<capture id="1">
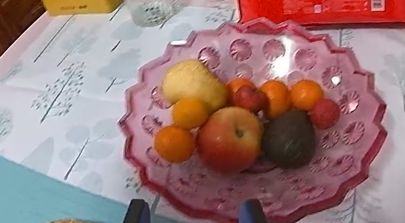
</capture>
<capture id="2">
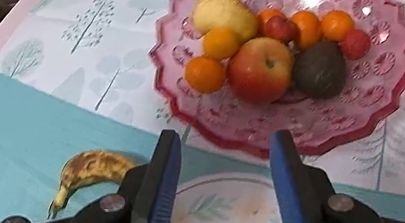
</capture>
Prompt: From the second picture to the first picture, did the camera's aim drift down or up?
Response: Up.

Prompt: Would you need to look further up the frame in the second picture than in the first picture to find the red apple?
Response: Yes.

